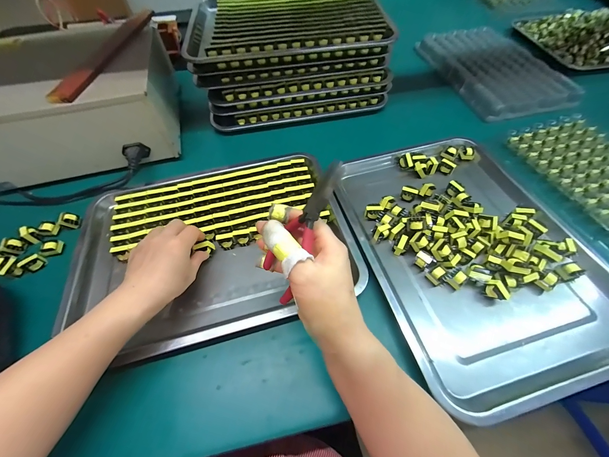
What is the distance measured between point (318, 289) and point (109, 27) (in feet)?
2.254

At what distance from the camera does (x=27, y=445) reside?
0.211m

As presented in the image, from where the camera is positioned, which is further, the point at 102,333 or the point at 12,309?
the point at 12,309

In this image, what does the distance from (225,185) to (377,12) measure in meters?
0.464

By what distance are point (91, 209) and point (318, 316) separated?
434 millimetres

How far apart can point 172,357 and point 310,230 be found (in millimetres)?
233

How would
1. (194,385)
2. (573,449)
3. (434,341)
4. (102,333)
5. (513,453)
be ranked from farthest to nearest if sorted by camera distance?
1. (513,453)
2. (573,449)
3. (434,341)
4. (194,385)
5. (102,333)

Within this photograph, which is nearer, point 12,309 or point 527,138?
point 12,309

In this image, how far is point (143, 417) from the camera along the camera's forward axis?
10.68 inches

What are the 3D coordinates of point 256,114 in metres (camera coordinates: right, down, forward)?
(-0.102, -0.242, 0.548)

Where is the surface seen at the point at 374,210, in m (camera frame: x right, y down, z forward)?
(0.108, -0.027, 0.397)

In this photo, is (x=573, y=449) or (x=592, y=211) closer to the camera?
(x=592, y=211)

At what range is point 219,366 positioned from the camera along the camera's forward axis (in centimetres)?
30.1

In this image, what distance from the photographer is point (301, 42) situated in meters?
0.457

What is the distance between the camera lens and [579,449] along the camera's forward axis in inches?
29.95

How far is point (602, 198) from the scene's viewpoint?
39.4cm

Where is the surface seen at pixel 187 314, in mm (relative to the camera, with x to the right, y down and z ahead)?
(-153, 113, 336)

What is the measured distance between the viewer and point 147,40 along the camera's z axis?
1.632ft

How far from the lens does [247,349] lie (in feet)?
1.012

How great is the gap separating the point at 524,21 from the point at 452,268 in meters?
0.875

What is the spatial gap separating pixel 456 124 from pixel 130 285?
637 mm

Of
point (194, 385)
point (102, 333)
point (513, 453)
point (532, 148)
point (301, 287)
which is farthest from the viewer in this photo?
point (513, 453)

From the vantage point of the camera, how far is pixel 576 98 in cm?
54.1
